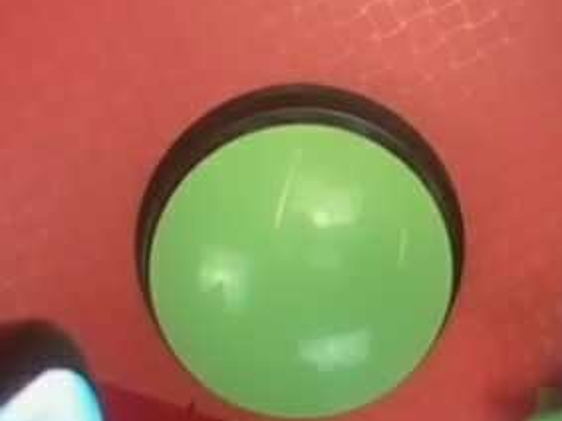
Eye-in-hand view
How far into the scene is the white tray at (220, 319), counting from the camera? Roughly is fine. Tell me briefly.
This photo doesn't show any white tray.

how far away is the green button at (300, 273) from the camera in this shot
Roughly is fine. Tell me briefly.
I'd estimate 15 centimetres.

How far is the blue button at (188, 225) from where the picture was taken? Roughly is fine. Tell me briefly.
I can't tell, because I don't see any blue button.

